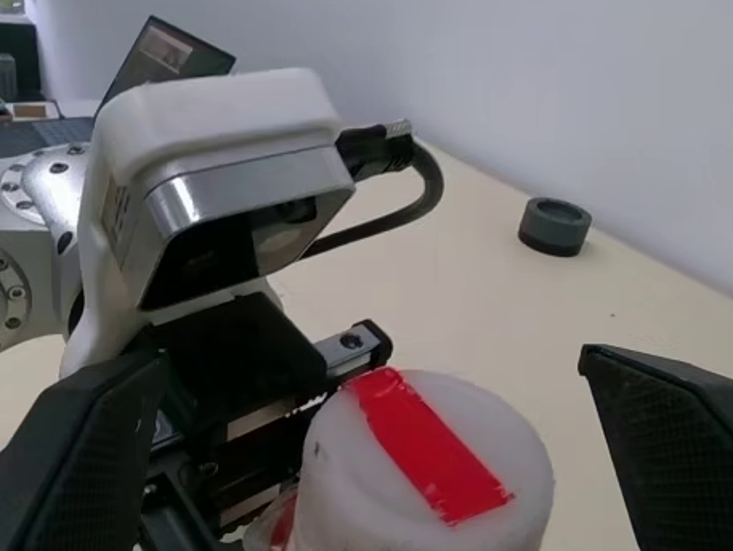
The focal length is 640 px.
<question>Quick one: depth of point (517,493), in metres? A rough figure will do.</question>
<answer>around 0.11 metres</answer>
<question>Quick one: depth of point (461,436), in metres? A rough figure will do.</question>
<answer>around 0.11 metres</answer>
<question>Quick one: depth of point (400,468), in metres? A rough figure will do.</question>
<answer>around 0.11 metres</answer>
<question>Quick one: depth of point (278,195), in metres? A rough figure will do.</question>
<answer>around 0.11 metres</answer>
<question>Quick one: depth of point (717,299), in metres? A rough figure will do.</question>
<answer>around 0.63 metres</answer>
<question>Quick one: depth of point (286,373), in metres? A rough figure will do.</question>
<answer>around 0.15 metres</answer>
